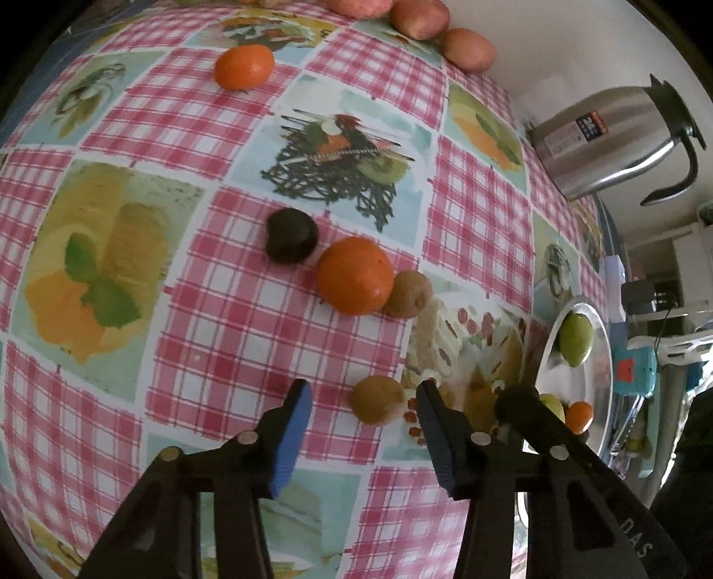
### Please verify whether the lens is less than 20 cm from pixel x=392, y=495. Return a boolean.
True

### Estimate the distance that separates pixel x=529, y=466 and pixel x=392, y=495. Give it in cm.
10.2

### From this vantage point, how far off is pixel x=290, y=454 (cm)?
7.7

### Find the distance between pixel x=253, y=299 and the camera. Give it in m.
0.118

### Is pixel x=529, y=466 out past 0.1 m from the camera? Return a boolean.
False

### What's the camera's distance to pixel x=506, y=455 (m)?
0.063

